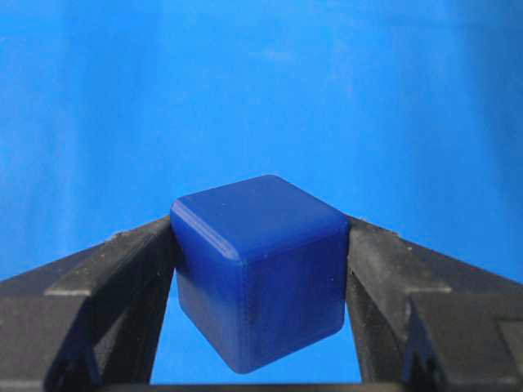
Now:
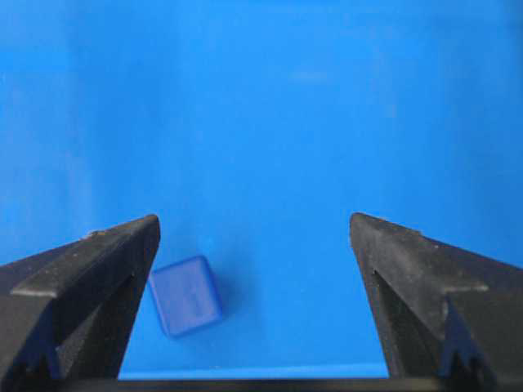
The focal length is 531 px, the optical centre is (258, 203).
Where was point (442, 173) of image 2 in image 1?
[387, 133]
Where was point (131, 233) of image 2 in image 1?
on the gripper
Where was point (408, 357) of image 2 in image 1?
on the gripper
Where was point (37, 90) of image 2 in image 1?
[21, 35]
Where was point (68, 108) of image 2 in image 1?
[49, 53]
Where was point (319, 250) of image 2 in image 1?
hidden
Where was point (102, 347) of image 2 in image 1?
on the gripper
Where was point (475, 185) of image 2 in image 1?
[415, 145]
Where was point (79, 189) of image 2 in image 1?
[57, 126]
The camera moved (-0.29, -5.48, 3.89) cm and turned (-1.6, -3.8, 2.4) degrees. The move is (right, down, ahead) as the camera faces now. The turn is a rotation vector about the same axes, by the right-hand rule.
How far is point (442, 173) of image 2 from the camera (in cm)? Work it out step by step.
Same point in image 1: (387, 133)
Lens distortion: small
Without the rotation = (387, 133) rotated by (1.6, 3.8, -2.4) degrees = (422, 110)
Parallax in y = 110 - 173 = -63 px
Pixels from centre = 110 - 203 = -93 px
Depth = (focal length * move down - pixels from centre * move ahead) / parallax = (531 * (-5.48) - (-93) * 3.89) / (-63) = (-2909.88 - (-361.77)) / (-63) = -2548.11 / (-63) = 40.4 cm
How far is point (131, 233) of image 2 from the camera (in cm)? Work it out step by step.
Same point in image 1: it moves with the camera, so can't triangulate
Depth ≈ 13.2 cm
